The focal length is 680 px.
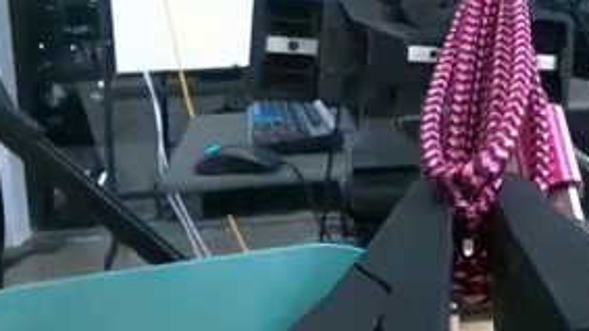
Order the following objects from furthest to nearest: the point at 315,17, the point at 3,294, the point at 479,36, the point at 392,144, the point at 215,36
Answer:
the point at 215,36 > the point at 392,144 > the point at 3,294 > the point at 315,17 > the point at 479,36

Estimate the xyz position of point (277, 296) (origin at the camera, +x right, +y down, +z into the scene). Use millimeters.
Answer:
(-10, 94, 512)

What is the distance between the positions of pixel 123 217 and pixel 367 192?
21.2 cm

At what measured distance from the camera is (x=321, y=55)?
364 millimetres

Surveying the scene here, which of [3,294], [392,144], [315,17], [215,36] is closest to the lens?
[315,17]

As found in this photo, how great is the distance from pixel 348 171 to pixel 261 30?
266 millimetres

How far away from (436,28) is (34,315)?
31.6cm

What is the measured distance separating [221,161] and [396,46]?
0.672 metres

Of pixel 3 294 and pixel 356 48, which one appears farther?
pixel 3 294

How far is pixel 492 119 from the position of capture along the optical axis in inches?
3.91

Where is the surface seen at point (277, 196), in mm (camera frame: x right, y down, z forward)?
(-20, 42, 982)

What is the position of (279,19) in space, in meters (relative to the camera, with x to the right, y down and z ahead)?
(-0.007, -0.079, 0.362)

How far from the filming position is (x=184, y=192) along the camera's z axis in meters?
0.963

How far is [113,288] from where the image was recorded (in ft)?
1.597

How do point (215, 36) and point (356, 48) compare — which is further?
point (215, 36)

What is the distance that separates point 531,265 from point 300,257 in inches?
17.46

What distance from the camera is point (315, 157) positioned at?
105.0 centimetres

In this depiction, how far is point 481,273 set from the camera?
8.9cm

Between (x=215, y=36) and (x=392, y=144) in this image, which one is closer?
(x=392, y=144)

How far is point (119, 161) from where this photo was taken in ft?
11.241

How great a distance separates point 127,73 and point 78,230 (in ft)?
3.100

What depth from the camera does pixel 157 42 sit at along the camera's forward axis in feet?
9.830

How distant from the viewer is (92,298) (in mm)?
483
